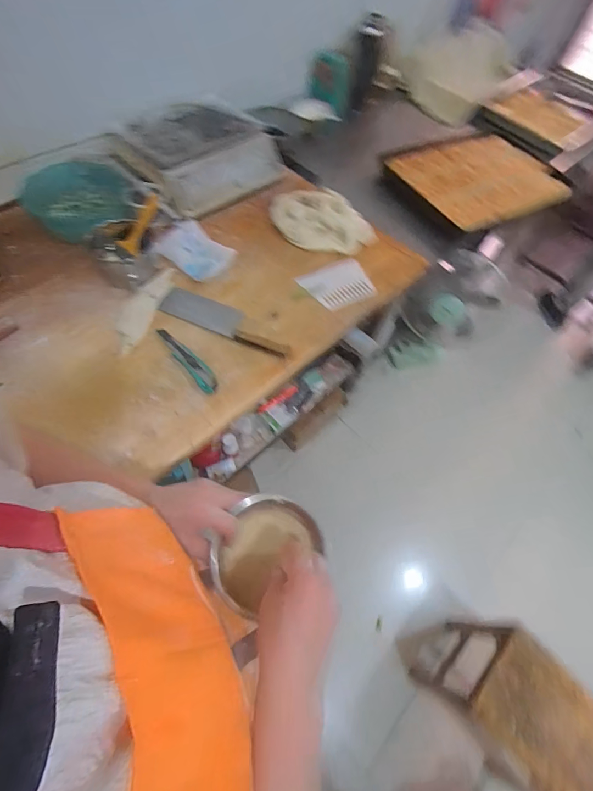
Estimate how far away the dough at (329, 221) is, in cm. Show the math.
Opposite edges: (269, 217), (374, 230)
True size across the line of sight ≈ 25.2 cm
Size in the image = sqrt((374 - 269)^2 + (230 - 217)^2) = 106 px
Focal length ≈ 380 px
Depth = focal length * true size / size in the image = 380 * 25.2 / 106 = 90.3 cm
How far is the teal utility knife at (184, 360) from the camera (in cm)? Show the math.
Opposite edges: (162, 329), (215, 391)
True size across the line of sight ≈ 15.2 cm
Size in the image = sqrt((215 - 162)^2 + (391 - 329)^2) = 82 px
Depth = focal length * true size / size in the image = 380 * 15.2 / 82 = 70.4 cm
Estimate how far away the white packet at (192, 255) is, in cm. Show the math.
Opposite edges: (165, 232), (226, 270)
True size across the line of sight ≈ 15.9 cm
Size in the image = sqrt((226 - 165)^2 + (270 - 232)^2) = 72 px
Depth = focal length * true size / size in the image = 380 * 15.9 / 72 = 83.9 cm
